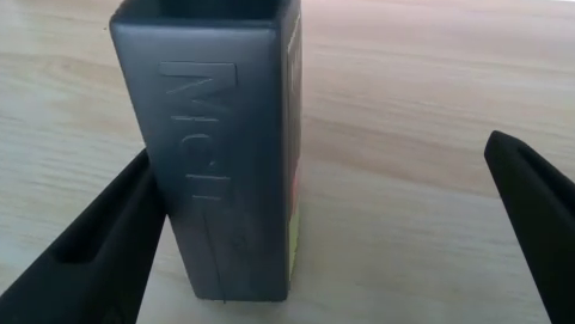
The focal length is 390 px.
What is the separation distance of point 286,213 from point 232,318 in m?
0.051

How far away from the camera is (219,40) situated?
0.230ft

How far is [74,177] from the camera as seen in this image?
0.183 m

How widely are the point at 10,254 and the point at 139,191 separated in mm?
98

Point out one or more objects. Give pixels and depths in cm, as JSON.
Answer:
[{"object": "dark bottle", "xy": [226, 136], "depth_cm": 8.5}]

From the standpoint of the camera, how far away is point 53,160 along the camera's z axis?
192 mm

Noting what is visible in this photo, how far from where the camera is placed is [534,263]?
92 millimetres

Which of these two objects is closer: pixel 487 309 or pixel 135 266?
pixel 135 266

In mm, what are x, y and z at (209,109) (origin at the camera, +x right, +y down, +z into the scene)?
(-16, -11, 80)

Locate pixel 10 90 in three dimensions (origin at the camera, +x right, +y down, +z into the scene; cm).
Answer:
(-16.6, -4.3, 24.1)

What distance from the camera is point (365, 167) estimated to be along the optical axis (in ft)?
0.605

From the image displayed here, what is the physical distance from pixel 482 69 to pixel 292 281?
200 mm

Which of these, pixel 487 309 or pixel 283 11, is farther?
pixel 487 309

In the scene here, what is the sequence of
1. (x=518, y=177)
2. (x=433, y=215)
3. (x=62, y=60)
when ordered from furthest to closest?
(x=62, y=60) → (x=433, y=215) → (x=518, y=177)

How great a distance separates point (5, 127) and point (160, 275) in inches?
5.44

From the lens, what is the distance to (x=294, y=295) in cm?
13.6

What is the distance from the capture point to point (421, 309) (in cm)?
13.1

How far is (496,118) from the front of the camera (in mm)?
213
